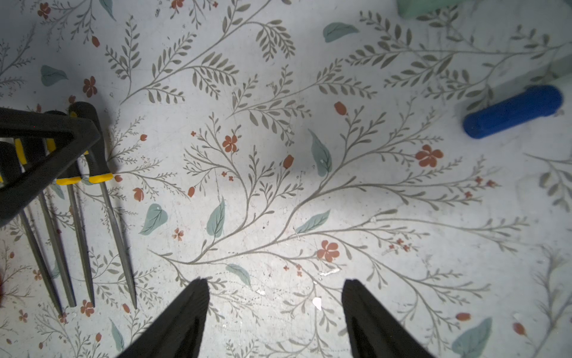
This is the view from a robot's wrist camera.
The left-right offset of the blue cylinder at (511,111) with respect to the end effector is 13.1 centimeters to the right.
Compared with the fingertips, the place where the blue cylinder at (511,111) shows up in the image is higher.
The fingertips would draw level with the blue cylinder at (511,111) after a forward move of 5.4 centimeters.
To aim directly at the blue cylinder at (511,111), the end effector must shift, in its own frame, up.
